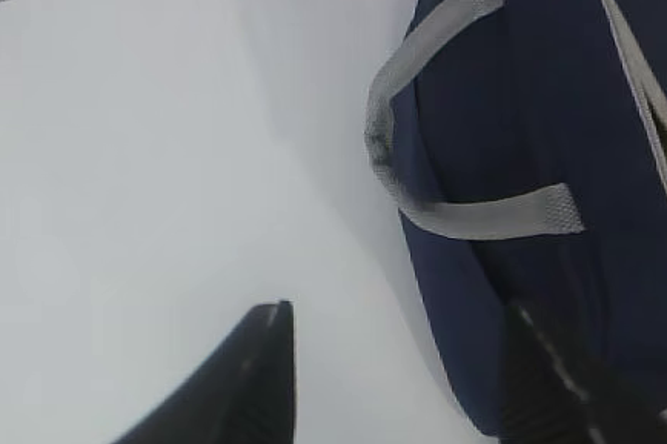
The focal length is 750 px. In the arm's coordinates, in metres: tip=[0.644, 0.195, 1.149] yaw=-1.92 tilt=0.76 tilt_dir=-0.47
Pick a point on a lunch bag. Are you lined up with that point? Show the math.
Lunch bag: at (570, 122)
Spot straight below the gripper: (316, 434)
Offset right in the image ~ 0.075 m
Offset up in the image ~ 0.098 m
Image right, in the arm's axes = (cos(yaw), sin(yaw)) = (cos(-1.92), sin(-1.92)) = (-0.342, -0.940)
Image up, in the arm's axes = (-sin(yaw), cos(yaw)) = (0.940, -0.342)
Move = offset right * image right + offset up * image up = 0.075 * (-0.342, -0.940) + 0.098 * (0.940, -0.342) = (0.066, -0.104) m
New position = tip + move = (0.644, 0.195) + (0.066, -0.104) = (0.710, 0.091) m
Length of the move = sqrt(0.066**2 + (-0.104)**2) = 0.123 m
Lined up (within 0.02 m)? 0.123 >= 0.02, so no
